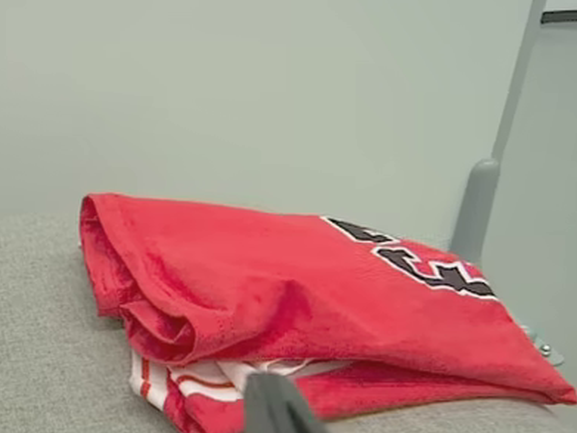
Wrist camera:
The distance between the lens and the spot at pixel [42, 405] is 0.285 metres.
The distance between the lens and the spot at pixel [133, 356] is 0.325 metres.
The distance between the lens and the spot at pixel [108, 343] is 0.336 metres.
The distance between the lens and the spot at pixel [501, 9] is 0.958 metres.
The distance between the lens and the spot at pixel [378, 352] is 0.320 metres.
The distance between the lens and the spot at pixel [461, 181] is 1.040 metres.
The spot at pixel [75, 345] appears at a camera distance of 0.330 metres.
